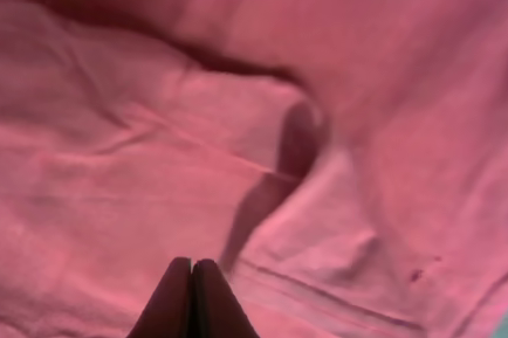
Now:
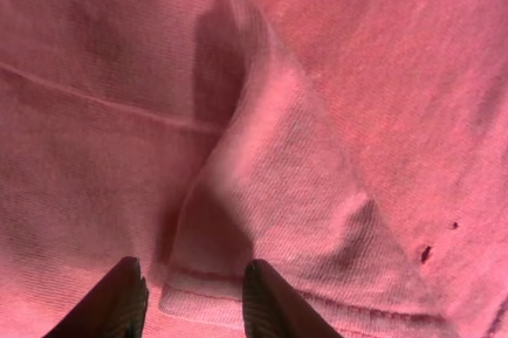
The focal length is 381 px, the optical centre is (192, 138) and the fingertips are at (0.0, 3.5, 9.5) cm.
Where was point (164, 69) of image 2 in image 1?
[262, 138]
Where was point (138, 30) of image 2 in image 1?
[249, 114]
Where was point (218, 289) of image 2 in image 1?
[266, 280]
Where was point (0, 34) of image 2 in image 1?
[164, 104]
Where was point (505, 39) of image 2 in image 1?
[482, 143]
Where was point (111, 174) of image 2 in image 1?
[217, 196]
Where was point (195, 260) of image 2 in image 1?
[255, 258]
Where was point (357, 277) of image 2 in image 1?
[358, 286]
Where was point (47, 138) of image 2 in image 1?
[179, 168]
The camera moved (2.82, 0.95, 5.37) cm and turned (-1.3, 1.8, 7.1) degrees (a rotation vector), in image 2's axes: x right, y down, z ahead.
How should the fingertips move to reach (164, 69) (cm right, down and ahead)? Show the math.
In image 1: (262, 138)
Lens distortion: small
Corrected for the turn = (262, 138) rotated by (1.3, -1.8, -7.1) degrees = (249, 122)
Disparity in x = 249 − 164 = 85 px
Pixels from centre = 249 − 192 = 57 px
Depth = (focal length × move right − pixels from centre × move ahead) ÷ disparity = (381 × 2.82 − 57 × 5.37) ÷ 85 = (1074.42 − 306.09) ÷ 85 = 768.33 ÷ 85 = 9.0 cm
Right of the camera = (x − centre x) × depth ÷ focal length = (164 − 192) × 9.0 ÷ 381 = -0.7 cm
Down from the camera = (y − centre y) × depth ÷ focal length = (69 − 138) × 9.0 ÷ 381 = -1.6 cm
From the fingertips = (right, down, depth) − fingertips = (-0.7, -1.6, 9.0) − (0.0, 3.5, 9.5) = (-0.7, -5.1, -0.5) cm
Would the fingertips close on that exact spot? no
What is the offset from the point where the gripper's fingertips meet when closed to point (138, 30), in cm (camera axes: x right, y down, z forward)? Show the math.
In image 1: (249, 114)
Lens distortion: small
Corrected for the turn = (249, 114) rotated by (1.3, -1.8, -7.1) degrees = (233, 99)
Disparity in x = 233 − 138 = 95 px
Pixels from centre = 233 − 192 = 41 px
Depth = (focal length × move right − pixels from centre × move ahead) ÷ disparity = (381 × 2.82 − 41 × 5.37) ÷ 95 = (1074.42 − 220.17) ÷ 95 = 854.25 ÷ 95 = 9.0 cm
Right of the camera = (x − centre x) × depth ÷ focal length = (138 − 192) × 9.0 ÷ 381 = -1.3 cm
Down from the camera = (y − centre y) × depth ÷ focal length = (30 − 138) × 9.0 ÷ 381 = -2.6 cm
From the fingertips = (right, down, depth) − fingertips = (-1.3, -2.6, 9.0) − (0.0, 3.5, 9.5) = (-1.3, -6.1, -0.5) cm
Would the fingertips close on that exact spot? no
